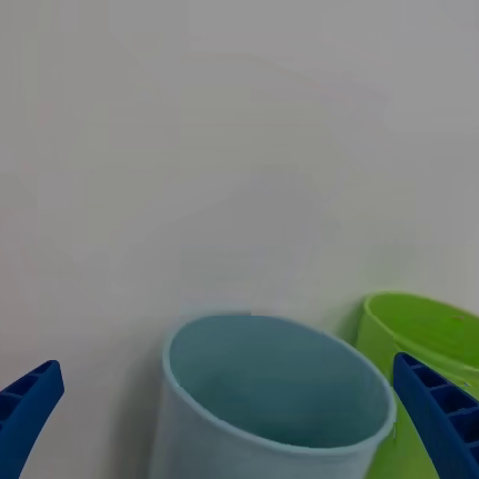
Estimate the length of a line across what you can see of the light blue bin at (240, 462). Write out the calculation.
Real span ≈ 14.2 cm
Edges: (153, 451), (362, 478)
Span in pixels = √((362 - 153)² + (478 - 451)²) = 211 px
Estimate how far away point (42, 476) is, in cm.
36.0
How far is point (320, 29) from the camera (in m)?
0.34
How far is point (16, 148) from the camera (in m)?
0.27
